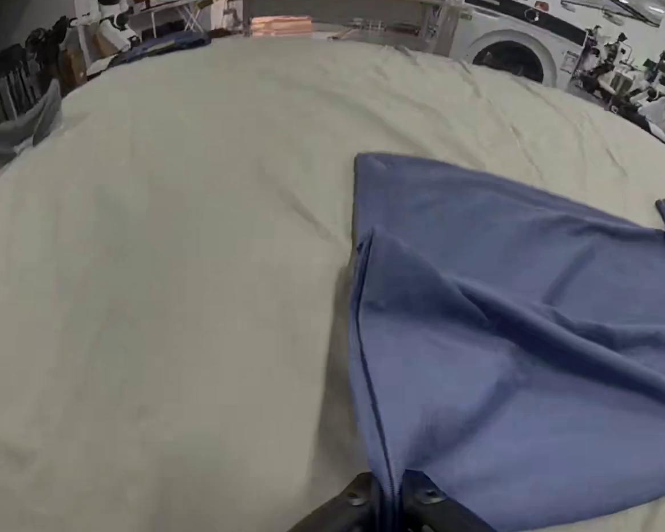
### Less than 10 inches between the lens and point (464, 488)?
Yep.

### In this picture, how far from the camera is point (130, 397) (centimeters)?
Estimated at 15.8 centimeters.

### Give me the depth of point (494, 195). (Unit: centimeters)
I'd say 27.6 centimeters.

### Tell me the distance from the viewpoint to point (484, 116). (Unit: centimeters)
The camera is 43.3 centimeters from point (484, 116).

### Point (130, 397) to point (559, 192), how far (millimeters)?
Roughly 435 millimeters in a straight line.

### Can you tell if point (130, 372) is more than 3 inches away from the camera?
Yep.

